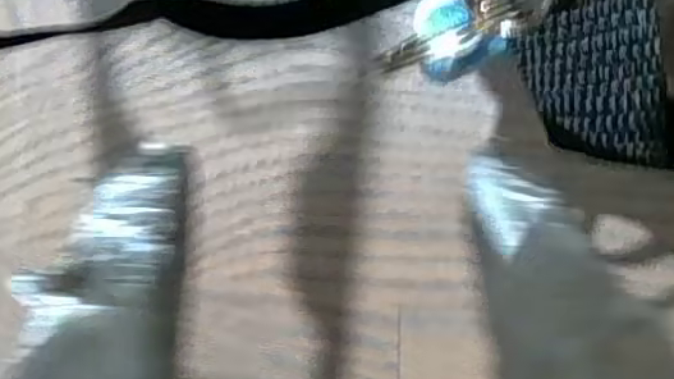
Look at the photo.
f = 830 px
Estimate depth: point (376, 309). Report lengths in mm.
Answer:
about 300 mm
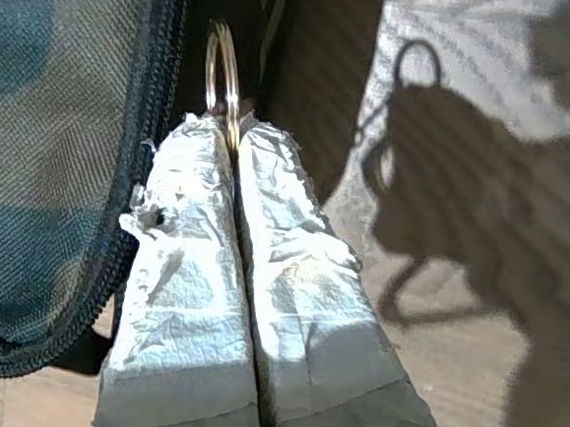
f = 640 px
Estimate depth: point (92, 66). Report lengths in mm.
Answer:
about 136 mm
